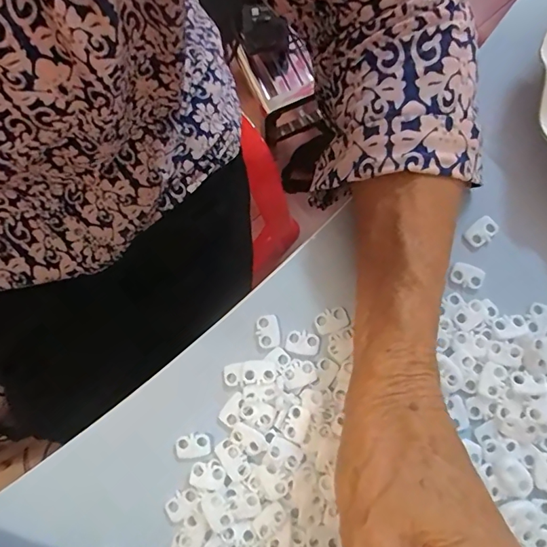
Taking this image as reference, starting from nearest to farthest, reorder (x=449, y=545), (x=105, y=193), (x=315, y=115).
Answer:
(x=449, y=545), (x=105, y=193), (x=315, y=115)

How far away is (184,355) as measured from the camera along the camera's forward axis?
258mm

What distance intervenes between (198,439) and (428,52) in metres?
0.229

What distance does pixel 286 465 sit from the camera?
0.235 m

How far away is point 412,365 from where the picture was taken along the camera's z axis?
189mm

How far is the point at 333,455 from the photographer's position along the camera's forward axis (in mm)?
237

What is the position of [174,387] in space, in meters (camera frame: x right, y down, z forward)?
(-0.055, 0.064, 0.253)

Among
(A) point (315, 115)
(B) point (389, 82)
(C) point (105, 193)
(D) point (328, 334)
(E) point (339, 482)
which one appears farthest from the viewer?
(A) point (315, 115)

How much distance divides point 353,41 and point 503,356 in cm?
18.6

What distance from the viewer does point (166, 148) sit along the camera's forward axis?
357 mm

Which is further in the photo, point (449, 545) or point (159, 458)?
point (159, 458)

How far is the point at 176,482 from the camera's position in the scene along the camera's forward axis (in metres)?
0.240

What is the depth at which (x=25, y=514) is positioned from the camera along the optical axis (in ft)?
0.786

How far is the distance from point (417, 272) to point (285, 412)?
0.336 feet

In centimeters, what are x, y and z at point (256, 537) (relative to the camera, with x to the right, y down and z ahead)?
(-0.8, 13.4, 23.0)

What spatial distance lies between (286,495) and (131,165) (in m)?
0.258

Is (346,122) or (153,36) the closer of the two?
(346,122)

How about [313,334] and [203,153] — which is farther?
[203,153]

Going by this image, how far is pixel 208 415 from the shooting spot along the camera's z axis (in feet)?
0.811

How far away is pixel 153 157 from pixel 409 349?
0.250m

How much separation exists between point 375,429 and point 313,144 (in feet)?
3.128

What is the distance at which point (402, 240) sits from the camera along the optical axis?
206 mm

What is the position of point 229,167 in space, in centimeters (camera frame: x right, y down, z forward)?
(-4.5, -10.6, 45.9)
